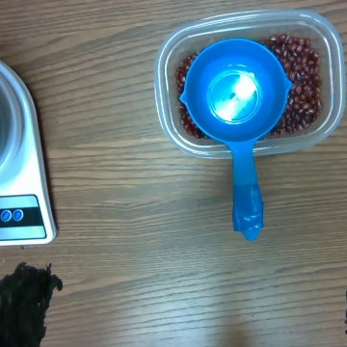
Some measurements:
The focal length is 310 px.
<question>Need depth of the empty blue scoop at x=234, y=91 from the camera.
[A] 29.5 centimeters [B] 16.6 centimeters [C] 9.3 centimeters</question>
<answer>[A] 29.5 centimeters</answer>
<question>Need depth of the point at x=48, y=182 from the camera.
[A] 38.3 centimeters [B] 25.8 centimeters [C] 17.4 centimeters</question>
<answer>[A] 38.3 centimeters</answer>
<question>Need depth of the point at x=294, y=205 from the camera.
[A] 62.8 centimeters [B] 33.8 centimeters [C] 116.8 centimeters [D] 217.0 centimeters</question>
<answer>[B] 33.8 centimeters</answer>
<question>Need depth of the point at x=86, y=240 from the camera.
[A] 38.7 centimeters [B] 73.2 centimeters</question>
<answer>[A] 38.7 centimeters</answer>
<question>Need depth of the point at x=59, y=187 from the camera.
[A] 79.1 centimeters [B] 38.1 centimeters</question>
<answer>[B] 38.1 centimeters</answer>
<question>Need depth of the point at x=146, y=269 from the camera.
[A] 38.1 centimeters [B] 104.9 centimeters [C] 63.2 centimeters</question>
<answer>[A] 38.1 centimeters</answer>
